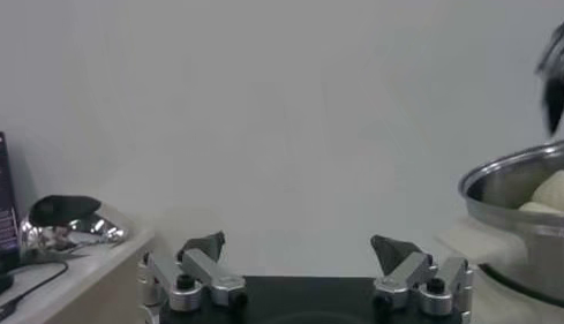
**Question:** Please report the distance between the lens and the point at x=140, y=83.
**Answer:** 69 cm.

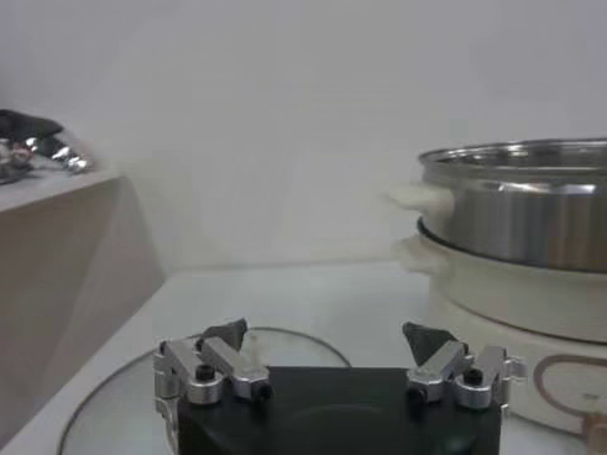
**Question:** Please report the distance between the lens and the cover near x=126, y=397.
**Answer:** 45 cm.

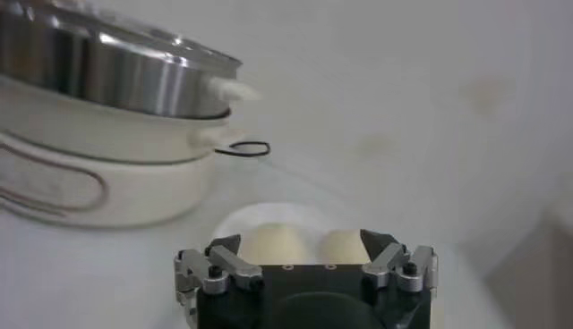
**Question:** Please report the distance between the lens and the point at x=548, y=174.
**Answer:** 54 cm.

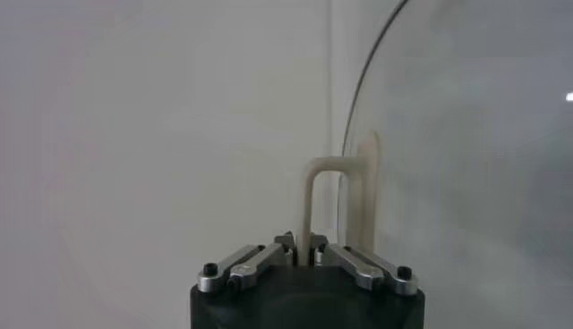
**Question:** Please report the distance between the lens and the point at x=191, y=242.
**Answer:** 55 cm.

